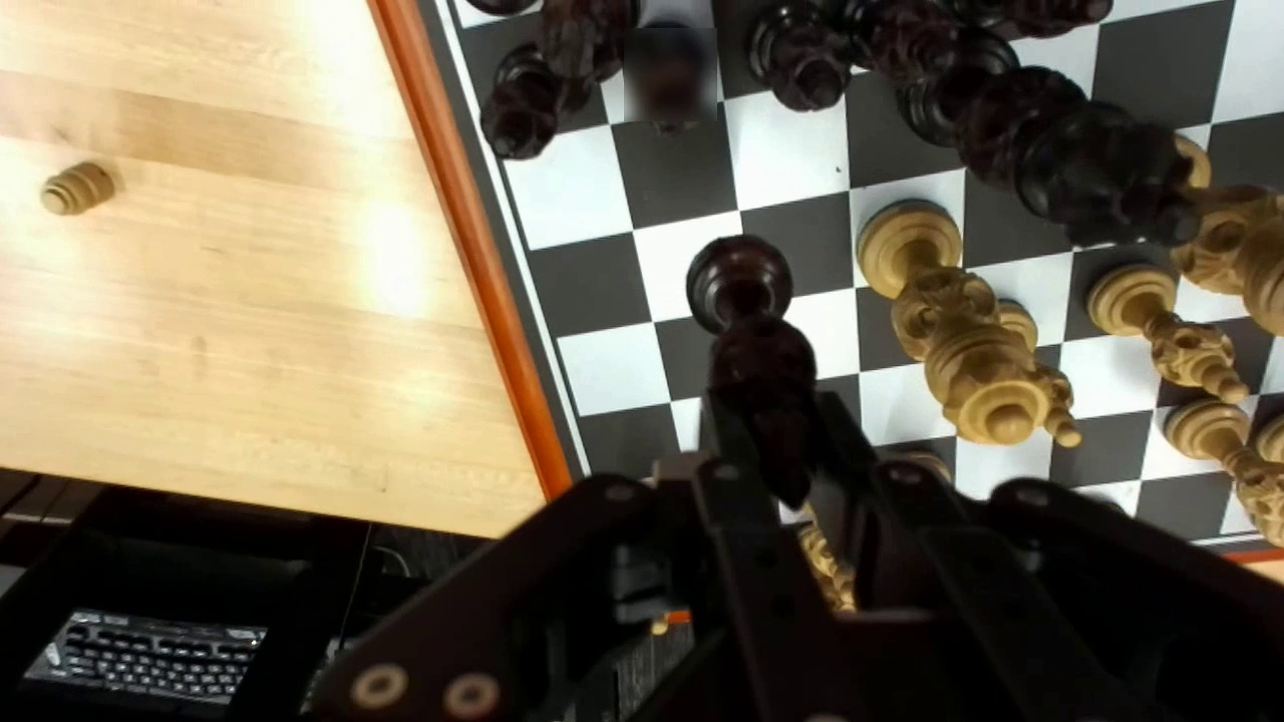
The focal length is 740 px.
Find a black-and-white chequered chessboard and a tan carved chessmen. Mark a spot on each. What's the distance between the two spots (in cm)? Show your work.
Black-and-white chequered chessboard: pixel (608, 209), depth ≈ 26.7 cm
Tan carved chessmen: pixel (1135, 294), depth ≈ 26.6 cm
Difference across the image ≈ 19.3 cm
Depth difference = 26.7 − 26.6 = 0.1 cm
Distance = √(difference across the image² + depth difference²) = √(19.3² + 0.1²) = 19.3 cm
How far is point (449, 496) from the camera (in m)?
0.372
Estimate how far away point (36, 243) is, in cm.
30.5
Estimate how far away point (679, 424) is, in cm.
31.9
